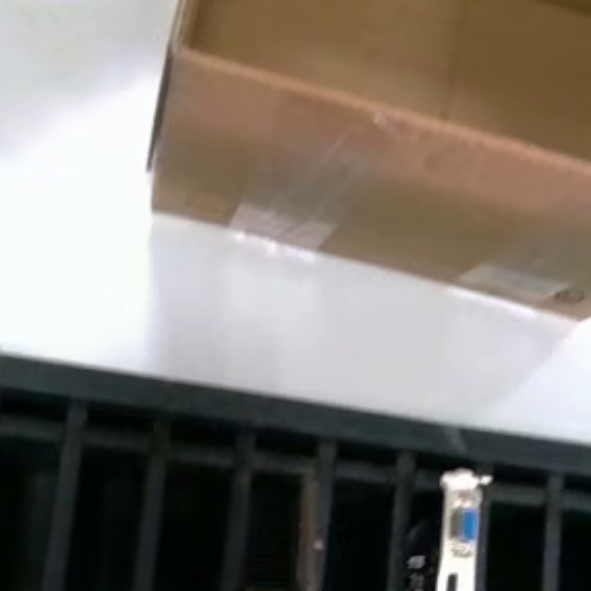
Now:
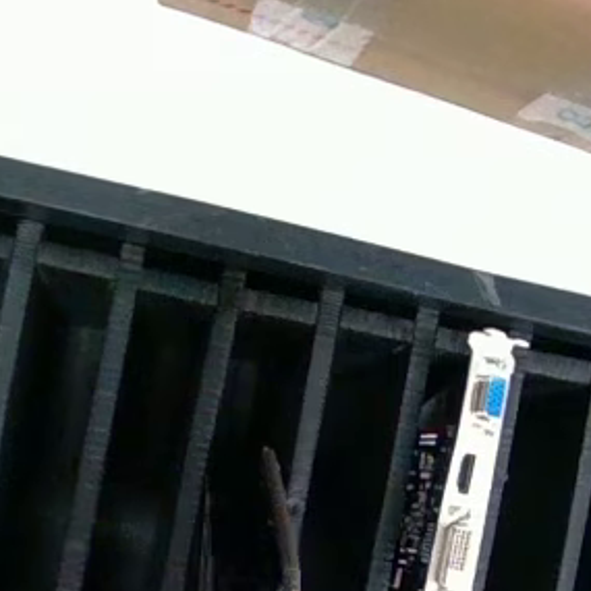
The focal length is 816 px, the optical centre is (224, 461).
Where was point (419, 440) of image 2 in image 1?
[409, 563]
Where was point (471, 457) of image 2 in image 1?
[454, 575]
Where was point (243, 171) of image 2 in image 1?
[234, 340]
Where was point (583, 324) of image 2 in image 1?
[534, 459]
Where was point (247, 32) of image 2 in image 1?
[228, 227]
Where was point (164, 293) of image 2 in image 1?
[190, 460]
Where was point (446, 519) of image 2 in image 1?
out of view
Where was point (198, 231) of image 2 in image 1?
[216, 409]
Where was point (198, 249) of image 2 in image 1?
[216, 423]
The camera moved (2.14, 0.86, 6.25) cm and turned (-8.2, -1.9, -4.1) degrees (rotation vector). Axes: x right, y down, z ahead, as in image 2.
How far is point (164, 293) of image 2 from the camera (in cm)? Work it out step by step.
Match in image 1: (190, 460)
Lens distortion: small
Without the rotation = (190, 460) rotated by (8.2, 1.9, 4.1) degrees = (221, 341)
Shift in x = 221 - 164 = 57 px
Pixels from centre = 221 - 224 = -3 px
Depth = (focal length · move right - pixels from centre · move ahead) / shift = (816 · 2.14 - (-3) · 6.25) / 57 = (1746.24 - (-18.75)) / 57 = 1764.99 / 57 = 31.0 cm
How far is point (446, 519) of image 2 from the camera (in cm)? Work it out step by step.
Match in image 1: out of view, so can't triangulate
Depth by eye ≈ 29.4 cm
